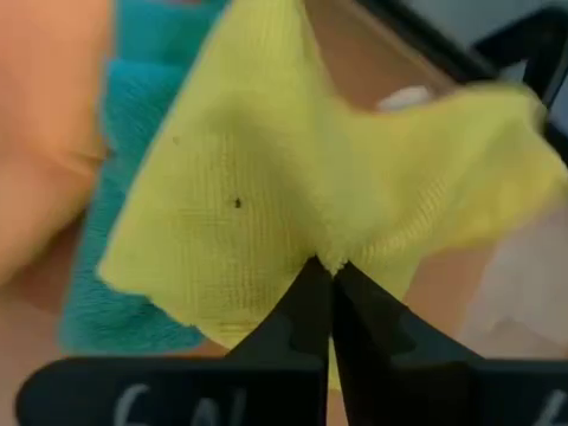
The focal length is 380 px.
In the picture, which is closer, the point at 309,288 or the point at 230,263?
the point at 309,288

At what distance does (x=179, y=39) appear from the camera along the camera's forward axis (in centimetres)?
13.1

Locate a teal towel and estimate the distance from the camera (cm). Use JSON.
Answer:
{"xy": [142, 113], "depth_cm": 13.0}

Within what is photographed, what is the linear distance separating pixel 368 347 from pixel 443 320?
195 millimetres

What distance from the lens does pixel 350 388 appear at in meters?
0.082

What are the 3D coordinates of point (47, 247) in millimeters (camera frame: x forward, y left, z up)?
(179, 108, -16)

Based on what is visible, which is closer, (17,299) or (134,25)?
(134,25)

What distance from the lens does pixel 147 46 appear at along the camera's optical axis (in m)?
0.130

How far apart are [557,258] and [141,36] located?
11.16 inches

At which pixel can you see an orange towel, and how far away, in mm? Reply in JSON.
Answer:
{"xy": [0, 142], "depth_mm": 146}

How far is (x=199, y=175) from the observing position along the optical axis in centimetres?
10.8

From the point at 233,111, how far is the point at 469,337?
0.720 ft

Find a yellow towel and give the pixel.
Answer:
[273,189]

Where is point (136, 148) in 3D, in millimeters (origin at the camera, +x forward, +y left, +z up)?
(133, 50, 22)

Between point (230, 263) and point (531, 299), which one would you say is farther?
point (531, 299)

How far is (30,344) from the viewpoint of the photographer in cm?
18.0

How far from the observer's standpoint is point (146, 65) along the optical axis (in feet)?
0.423

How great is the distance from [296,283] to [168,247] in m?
0.045

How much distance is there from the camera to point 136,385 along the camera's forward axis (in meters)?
0.036

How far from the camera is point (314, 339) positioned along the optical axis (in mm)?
62
